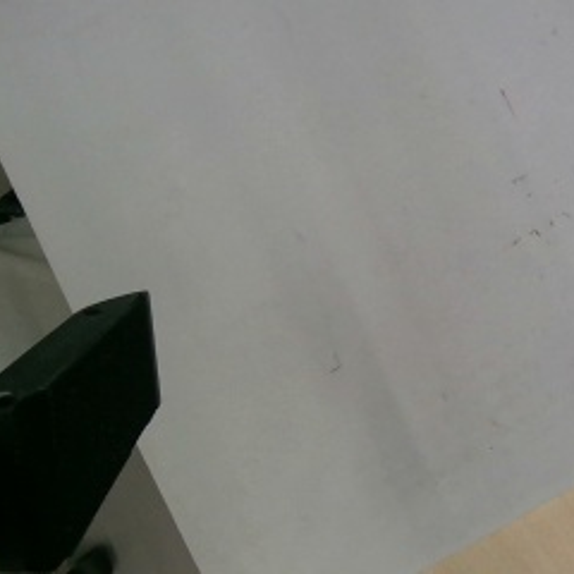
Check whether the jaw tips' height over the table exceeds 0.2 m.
no

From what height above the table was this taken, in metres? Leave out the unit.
0.25

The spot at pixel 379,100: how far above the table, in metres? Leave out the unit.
0.00

